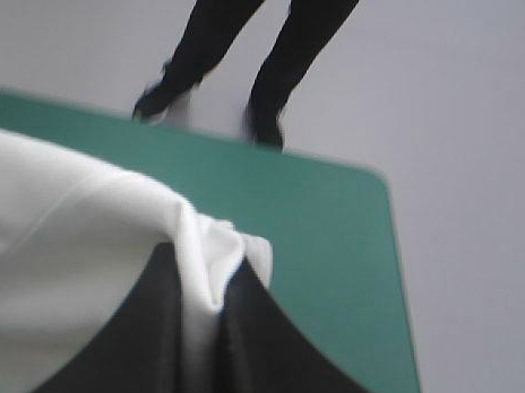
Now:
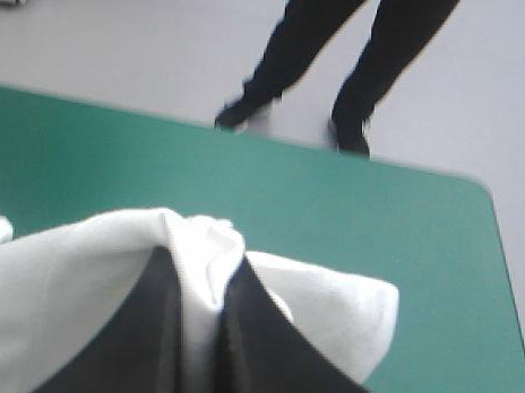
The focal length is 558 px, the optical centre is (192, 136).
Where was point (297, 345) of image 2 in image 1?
on the gripper
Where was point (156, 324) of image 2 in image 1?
on the gripper
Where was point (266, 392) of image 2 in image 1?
on the gripper
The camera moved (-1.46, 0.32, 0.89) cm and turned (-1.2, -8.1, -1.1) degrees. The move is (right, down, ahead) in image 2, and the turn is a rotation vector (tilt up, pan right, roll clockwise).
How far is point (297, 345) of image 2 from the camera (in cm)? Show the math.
Match in image 1: it moves with the camera, so can't triangulate
Depth by eye ≈ 8.0 cm
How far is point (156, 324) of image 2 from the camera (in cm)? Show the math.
Match in image 1: it moves with the camera, so can't triangulate
Depth by eye ≈ 8.5 cm
